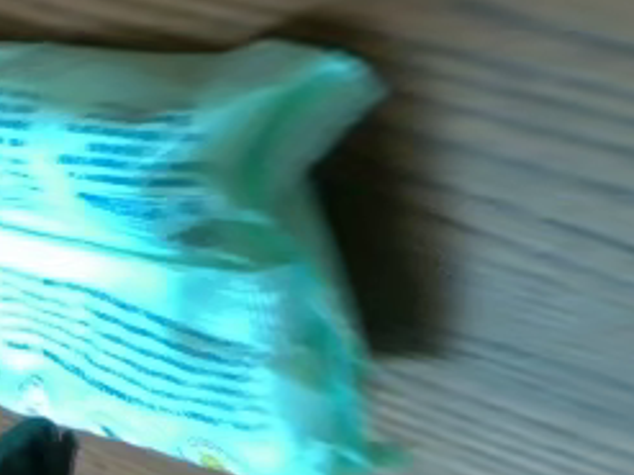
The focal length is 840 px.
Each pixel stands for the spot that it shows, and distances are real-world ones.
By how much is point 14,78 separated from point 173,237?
37 millimetres

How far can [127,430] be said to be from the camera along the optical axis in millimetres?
145

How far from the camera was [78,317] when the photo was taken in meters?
0.14

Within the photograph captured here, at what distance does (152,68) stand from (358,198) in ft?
0.12

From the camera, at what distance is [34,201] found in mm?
128

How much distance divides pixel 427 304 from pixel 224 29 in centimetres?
5.5

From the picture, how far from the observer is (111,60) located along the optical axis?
0.12 metres

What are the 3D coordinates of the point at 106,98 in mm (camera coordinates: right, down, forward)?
(-29, -19, 117)

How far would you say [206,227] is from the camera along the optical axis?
11.2cm

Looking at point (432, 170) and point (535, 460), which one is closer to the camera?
point (432, 170)

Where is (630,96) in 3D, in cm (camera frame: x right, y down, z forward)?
(4.2, -1.9, 10.6)

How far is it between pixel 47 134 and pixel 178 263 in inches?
1.00

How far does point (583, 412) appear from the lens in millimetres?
138

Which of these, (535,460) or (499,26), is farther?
(535,460)

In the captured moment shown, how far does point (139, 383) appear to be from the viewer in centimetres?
13.5

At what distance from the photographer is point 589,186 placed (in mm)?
115

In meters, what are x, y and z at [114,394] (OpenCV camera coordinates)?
(-0.032, 0.025, 0.140)

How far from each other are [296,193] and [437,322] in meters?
0.04

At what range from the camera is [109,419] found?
14.6 centimetres

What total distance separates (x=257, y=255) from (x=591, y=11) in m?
0.05
